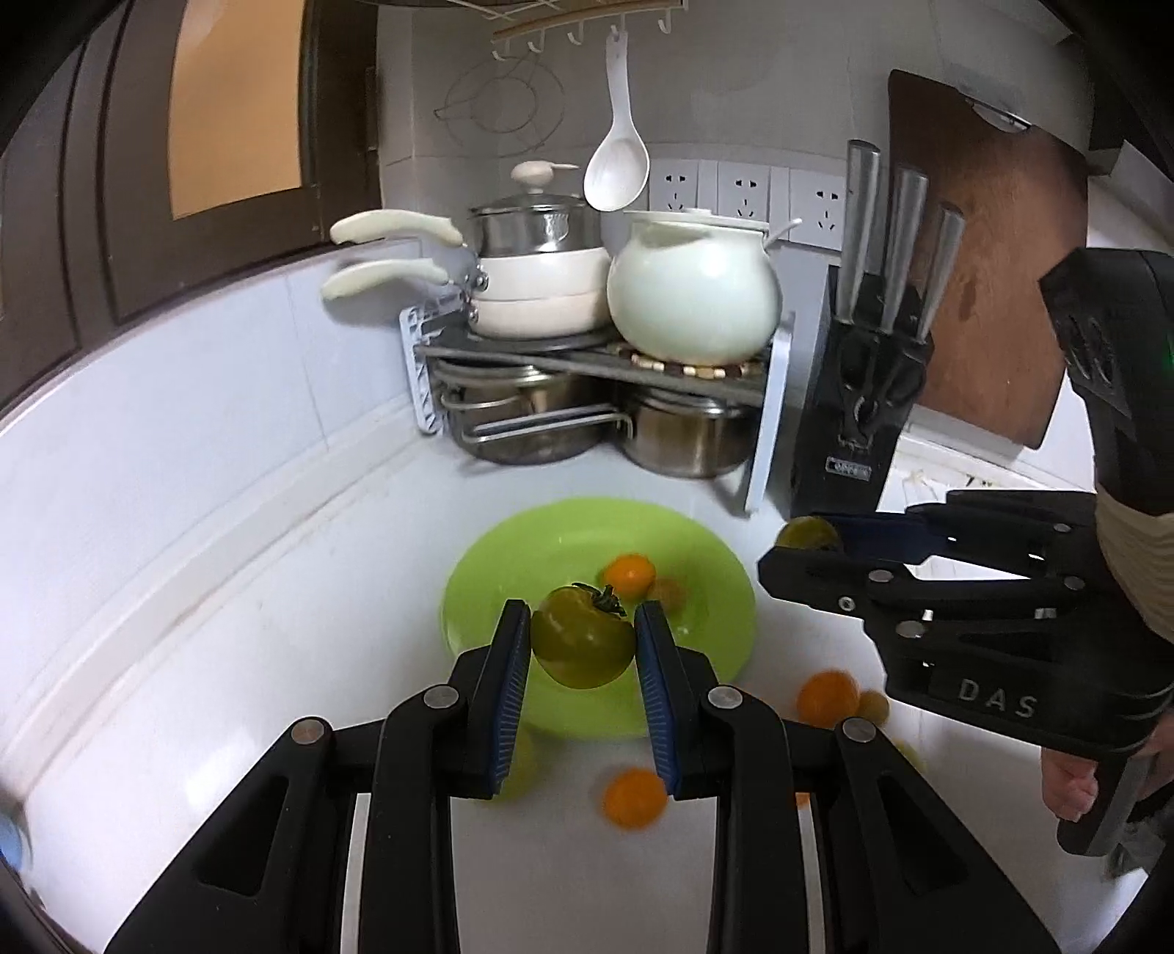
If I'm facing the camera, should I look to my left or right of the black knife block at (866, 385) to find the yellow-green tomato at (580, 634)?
Right

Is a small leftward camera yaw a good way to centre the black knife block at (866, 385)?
No

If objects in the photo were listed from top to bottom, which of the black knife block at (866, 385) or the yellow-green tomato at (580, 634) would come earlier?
The black knife block

